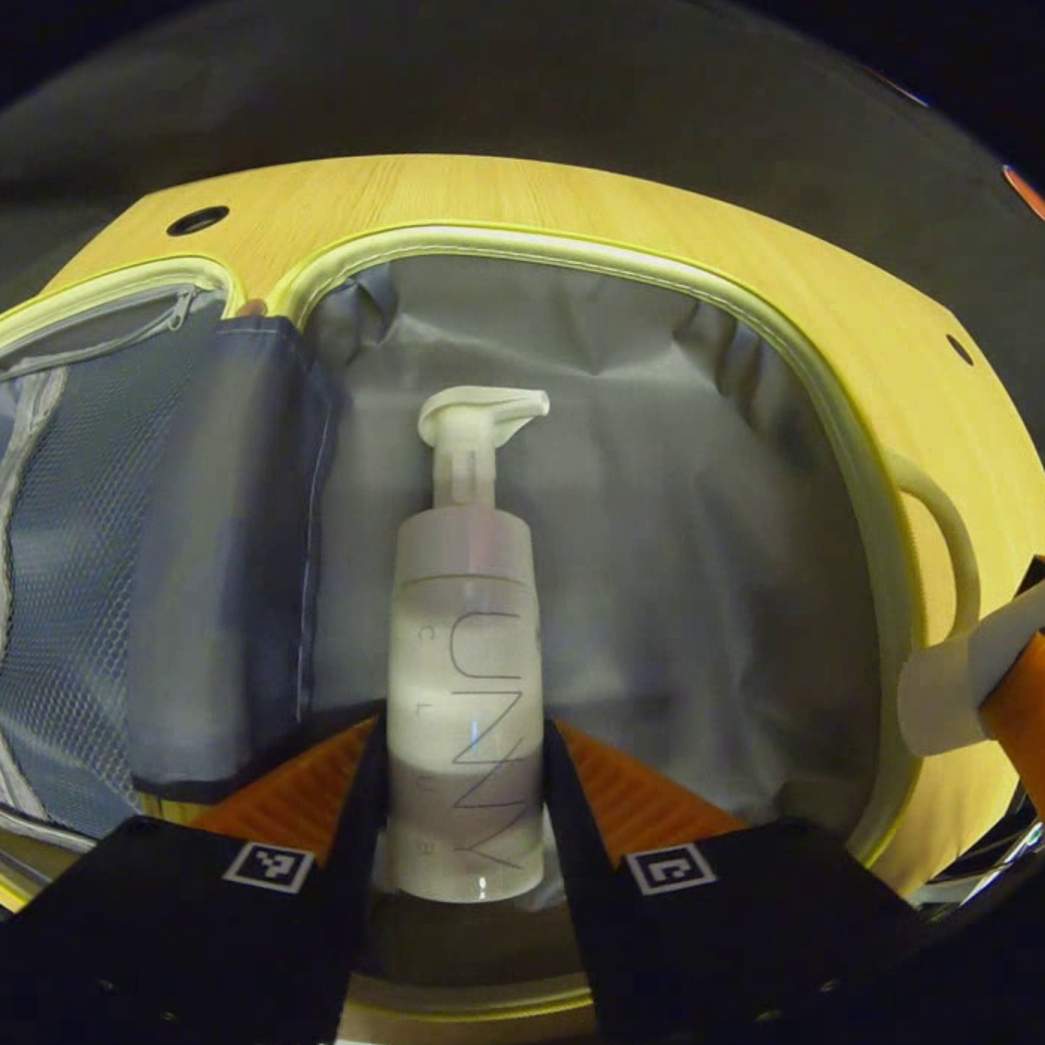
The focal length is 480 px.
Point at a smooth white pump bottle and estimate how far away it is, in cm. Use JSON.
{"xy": [462, 625], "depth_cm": 12.3}
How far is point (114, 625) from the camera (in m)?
0.128
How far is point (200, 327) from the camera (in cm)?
16.5
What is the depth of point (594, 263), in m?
0.161
